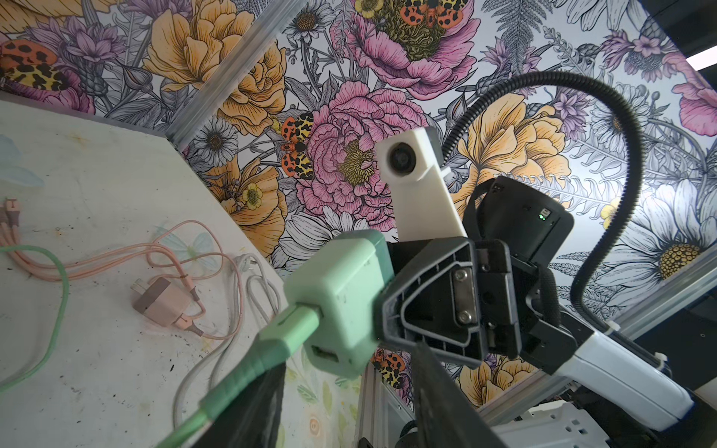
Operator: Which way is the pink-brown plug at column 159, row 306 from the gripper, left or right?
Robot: left
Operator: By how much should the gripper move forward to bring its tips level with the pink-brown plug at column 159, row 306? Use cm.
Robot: around 15.6cm
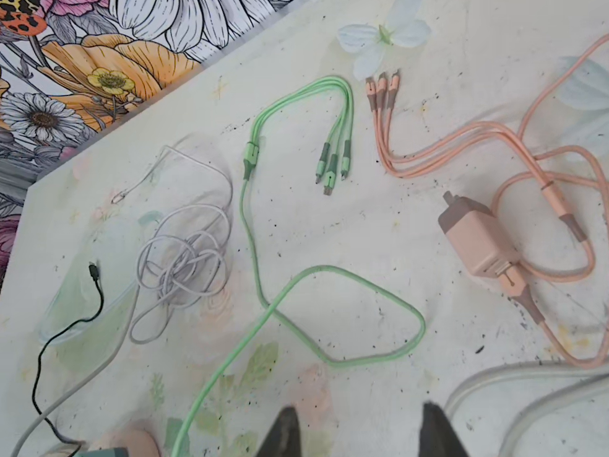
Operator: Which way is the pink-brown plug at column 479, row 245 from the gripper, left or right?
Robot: right
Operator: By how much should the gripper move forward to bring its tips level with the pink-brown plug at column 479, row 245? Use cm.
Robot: around 16.3cm
